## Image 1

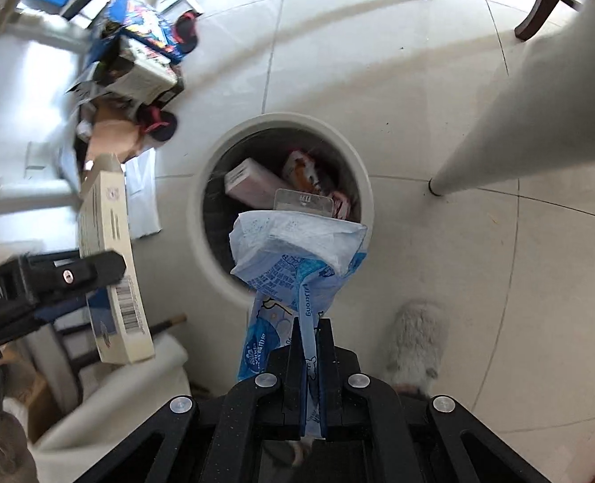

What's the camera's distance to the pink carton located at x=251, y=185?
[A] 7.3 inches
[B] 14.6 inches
[B] 14.6 inches

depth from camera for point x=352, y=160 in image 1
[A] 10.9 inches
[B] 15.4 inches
[A] 10.9 inches

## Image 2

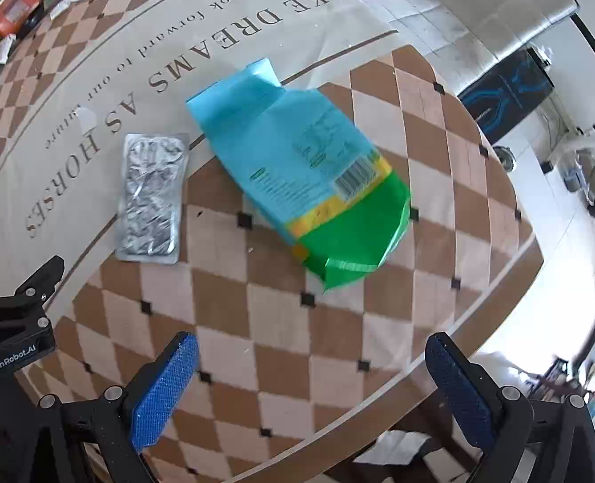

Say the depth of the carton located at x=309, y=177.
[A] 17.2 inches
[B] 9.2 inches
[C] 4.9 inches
[B] 9.2 inches

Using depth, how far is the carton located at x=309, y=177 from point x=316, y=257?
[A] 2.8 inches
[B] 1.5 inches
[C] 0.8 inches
[A] 2.8 inches

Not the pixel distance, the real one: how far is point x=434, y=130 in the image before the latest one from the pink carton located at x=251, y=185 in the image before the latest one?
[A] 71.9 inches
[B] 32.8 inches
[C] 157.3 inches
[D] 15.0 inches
[D] 15.0 inches

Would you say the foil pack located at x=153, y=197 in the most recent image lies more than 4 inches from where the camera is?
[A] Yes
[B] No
[A] Yes

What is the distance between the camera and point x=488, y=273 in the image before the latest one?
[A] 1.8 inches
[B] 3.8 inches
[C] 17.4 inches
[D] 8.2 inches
[C] 17.4 inches

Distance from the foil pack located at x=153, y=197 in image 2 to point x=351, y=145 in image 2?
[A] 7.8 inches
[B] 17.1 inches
[A] 7.8 inches

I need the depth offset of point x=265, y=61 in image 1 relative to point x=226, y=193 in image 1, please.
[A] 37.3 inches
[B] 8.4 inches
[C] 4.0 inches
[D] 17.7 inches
[B] 8.4 inches

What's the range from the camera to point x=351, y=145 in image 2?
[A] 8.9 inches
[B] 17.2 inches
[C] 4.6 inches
[A] 8.9 inches

